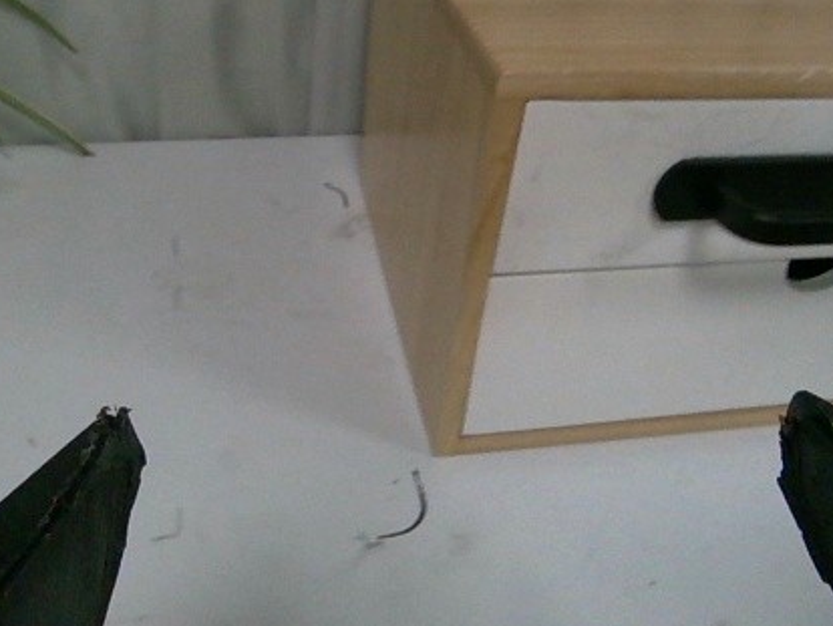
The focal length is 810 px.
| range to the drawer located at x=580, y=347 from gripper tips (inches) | 11 |
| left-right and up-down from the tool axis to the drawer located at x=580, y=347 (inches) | right: 4, down: 6 |
